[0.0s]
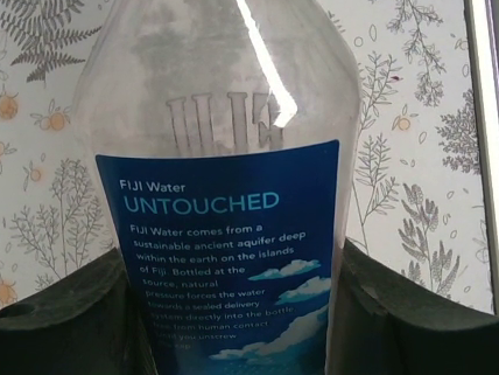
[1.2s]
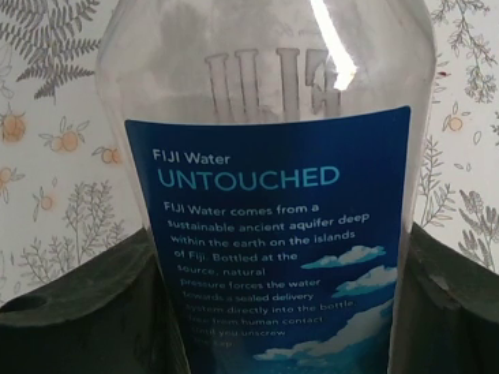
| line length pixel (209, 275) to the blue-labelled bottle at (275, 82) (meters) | 0.035 |
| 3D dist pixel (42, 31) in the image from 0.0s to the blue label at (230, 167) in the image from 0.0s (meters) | 0.326 |
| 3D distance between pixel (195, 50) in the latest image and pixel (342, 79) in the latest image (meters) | 0.020 |
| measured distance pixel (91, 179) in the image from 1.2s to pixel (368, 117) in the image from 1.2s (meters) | 0.307 |
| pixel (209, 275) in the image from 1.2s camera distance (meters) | 0.089 |
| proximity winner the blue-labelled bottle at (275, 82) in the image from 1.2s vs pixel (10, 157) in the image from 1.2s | blue-labelled bottle at (275, 82) in the image from 1.2s |
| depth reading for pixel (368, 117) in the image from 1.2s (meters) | 0.072 |
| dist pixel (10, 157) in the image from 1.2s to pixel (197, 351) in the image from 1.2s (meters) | 0.310 |
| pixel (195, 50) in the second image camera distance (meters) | 0.072 |
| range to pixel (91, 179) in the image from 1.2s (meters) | 0.355 |
